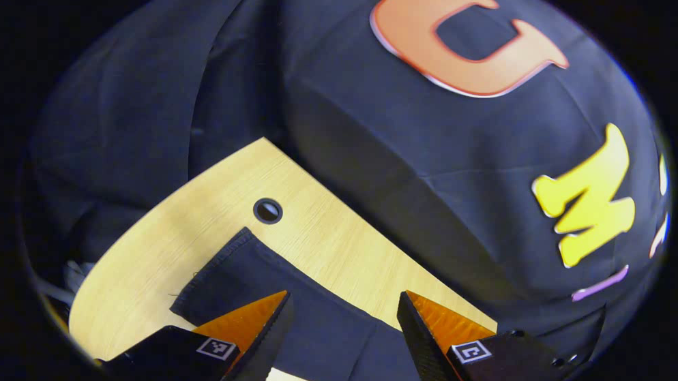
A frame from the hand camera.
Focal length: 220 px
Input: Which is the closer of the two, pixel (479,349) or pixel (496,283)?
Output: pixel (479,349)
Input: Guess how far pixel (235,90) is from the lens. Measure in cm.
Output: ~43.4 centimetres
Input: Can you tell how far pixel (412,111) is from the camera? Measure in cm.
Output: ~31.7 centimetres
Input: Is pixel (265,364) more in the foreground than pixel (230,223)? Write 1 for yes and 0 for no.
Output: 1
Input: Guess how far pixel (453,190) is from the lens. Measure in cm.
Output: ~35.8 centimetres
